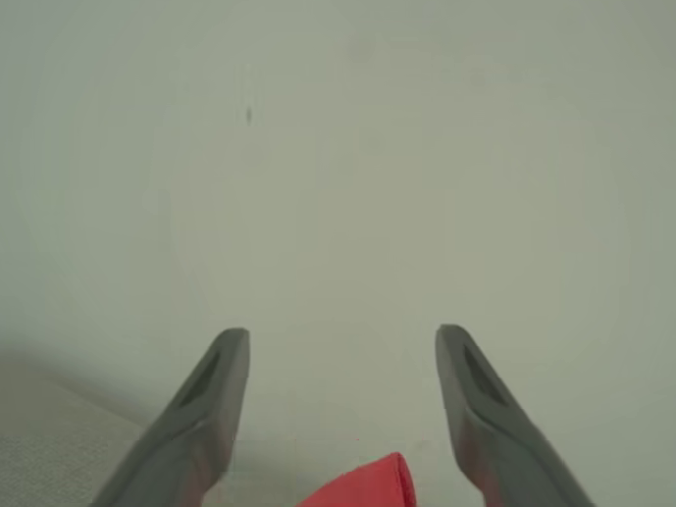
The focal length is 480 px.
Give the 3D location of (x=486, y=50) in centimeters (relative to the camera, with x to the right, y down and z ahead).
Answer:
(9.4, -12.7, 31.9)

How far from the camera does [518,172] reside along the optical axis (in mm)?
323

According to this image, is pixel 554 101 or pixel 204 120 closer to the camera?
pixel 554 101

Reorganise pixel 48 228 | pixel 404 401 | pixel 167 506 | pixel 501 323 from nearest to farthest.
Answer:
1. pixel 167 506
2. pixel 501 323
3. pixel 404 401
4. pixel 48 228

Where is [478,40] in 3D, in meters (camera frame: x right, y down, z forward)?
(0.089, -0.134, 0.320)

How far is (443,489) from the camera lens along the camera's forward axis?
0.398 metres

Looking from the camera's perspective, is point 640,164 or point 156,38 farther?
point 156,38

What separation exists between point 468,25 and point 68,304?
50.6 cm

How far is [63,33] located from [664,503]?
64.2 centimetres

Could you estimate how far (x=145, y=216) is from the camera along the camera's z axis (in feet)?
1.568

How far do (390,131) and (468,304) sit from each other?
5.40 inches

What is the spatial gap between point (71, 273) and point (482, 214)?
1.487 ft

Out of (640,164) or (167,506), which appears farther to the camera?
(640,164)

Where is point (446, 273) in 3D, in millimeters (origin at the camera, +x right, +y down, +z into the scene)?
(82, 15, 357)

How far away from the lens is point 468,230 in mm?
344

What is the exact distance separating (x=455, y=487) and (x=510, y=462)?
373 millimetres

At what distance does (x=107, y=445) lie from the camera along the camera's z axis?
0.352 m

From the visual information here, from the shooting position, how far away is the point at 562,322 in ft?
1.073

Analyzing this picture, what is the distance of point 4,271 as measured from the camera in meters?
0.602

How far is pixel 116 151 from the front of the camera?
47.6 cm

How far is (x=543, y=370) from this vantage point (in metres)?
0.340

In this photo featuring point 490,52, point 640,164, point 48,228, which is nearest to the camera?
point 640,164

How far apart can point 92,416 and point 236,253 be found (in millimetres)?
183
